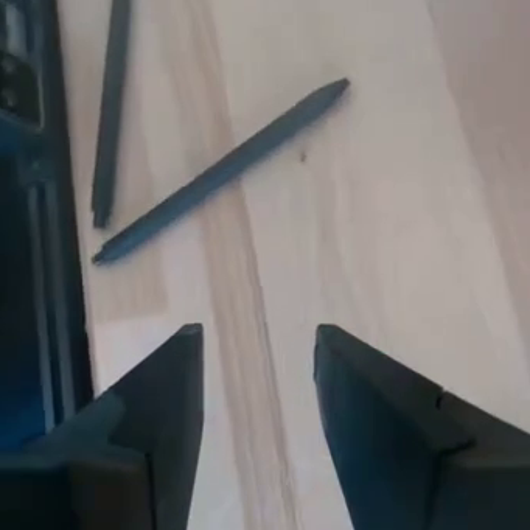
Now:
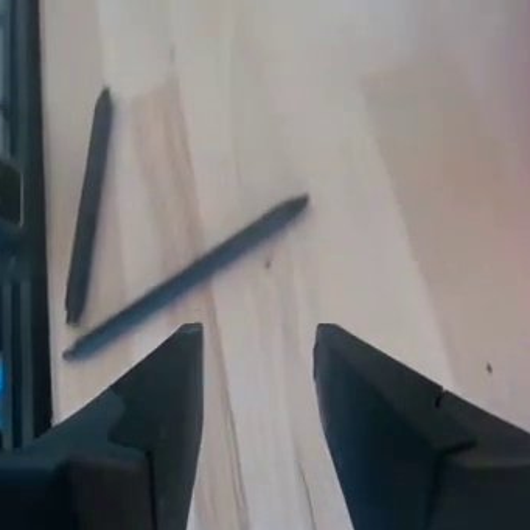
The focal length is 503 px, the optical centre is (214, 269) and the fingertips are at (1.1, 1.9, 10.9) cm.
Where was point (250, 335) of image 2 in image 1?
[284, 234]
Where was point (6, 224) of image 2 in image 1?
[26, 125]
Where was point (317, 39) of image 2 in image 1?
out of view
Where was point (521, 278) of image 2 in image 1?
out of view
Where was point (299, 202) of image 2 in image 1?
[337, 88]
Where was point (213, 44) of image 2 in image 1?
out of view
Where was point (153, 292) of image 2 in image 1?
[181, 192]
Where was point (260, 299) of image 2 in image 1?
[295, 196]
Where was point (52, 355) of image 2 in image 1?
[82, 262]
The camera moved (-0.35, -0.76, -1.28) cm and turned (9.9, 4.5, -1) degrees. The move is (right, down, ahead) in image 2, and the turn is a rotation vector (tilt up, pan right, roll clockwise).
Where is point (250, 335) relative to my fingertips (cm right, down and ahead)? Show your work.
Match in image 1: (284, 234)
Lens distortion: small
Corrected for the turn = (284, 234) rotated by (-9.9, -4.5, 1) degrees = (244, 322)
Parallax in y = 322 - 335 = -13 px
Pixels from centre = 322 - 269 = 53 px
Depth = (focal length * move down - pixels from centre * move ahead) / parallax = (503 * (-0.76) - 53 * (-1.28)) / (-13) = (-382.28 - (-67.84)) / (-13) = -314.44 / (-13) = 24.2 cm
Right of the camera = (x - centre x) * depth / focal length = (250 - 214) * 24.2 / 503 = 1.7 cm
Down from the camera = (y - centre y) * depth / focal length = (335 - 269) * 24.2 / 503 = 3.2 cm
From the fingertips = (right, down, depth) - fingertips = (1.7, 3.2, 24.2) - (1.1, 1.9, 10.9) = (0.6, 1.3, 13.3) cm
If I closed now, would that point be between the fingertips? no
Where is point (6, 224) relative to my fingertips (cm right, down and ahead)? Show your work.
Match in image 1: (26, 125)
Lens distortion: small
Corrected for the turn = (26, 125) rotated by (-9.9, -4.5, 1) degrees = (-11, 209)
Parallax in x = -11 - 6 = -17 px
Pixels from centre = -11 - 214 = -225 px
Depth = (focal length * move right - pixels from centre * move ahead) / parallax = (503 * (-0.35) - (-225) * (-1.28)) / (-17) = (-176.05 - 288) / (-17) = -464.05 / (-17) = 27.3 cm
Right of the camera = (x - centre x) * depth / focal length = (6 - 214) * 27.3 / 503 = -11.3 cm
Down from the camera = (y - centre y) * depth / focal length = (224 - 269) * 27.3 / 503 = -2.4 cm
From the fingertips = (right, down, depth) - fingertips = (-11.3, -2.4, 27.3) - (1.1, 1.9, 10.9) = (-12.4, -4.3, 16.4) cm
If I closed now, would that point be between the fingertips? no
